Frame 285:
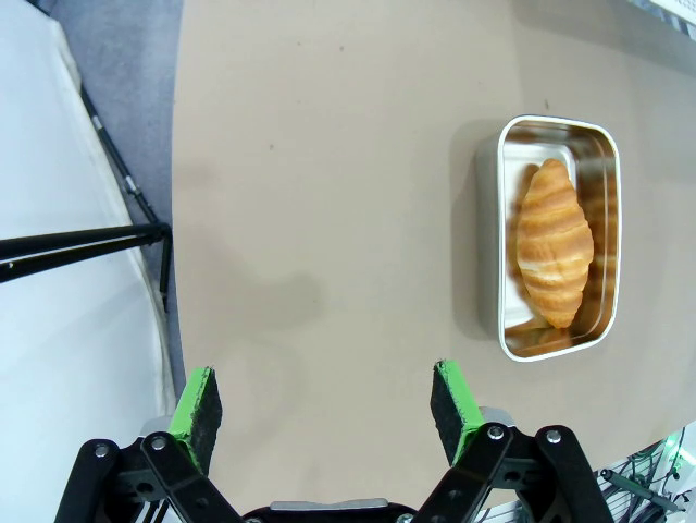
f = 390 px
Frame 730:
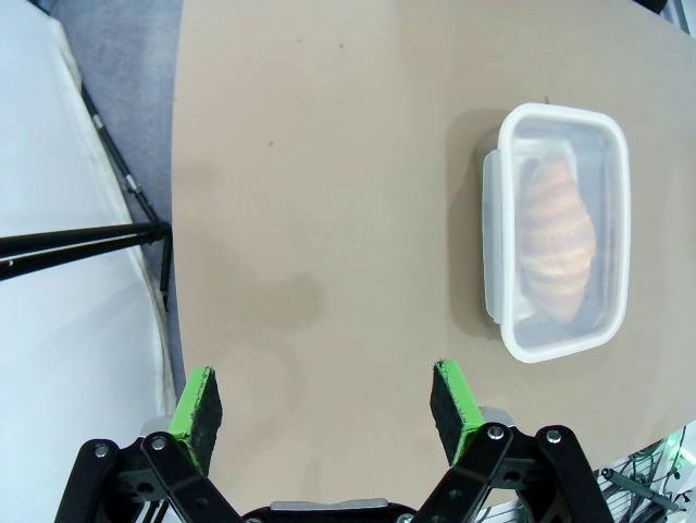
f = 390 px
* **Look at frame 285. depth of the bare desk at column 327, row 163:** 291mm
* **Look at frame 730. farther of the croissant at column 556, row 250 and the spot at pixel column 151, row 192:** the spot at pixel column 151, row 192
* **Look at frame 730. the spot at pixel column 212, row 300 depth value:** 293mm
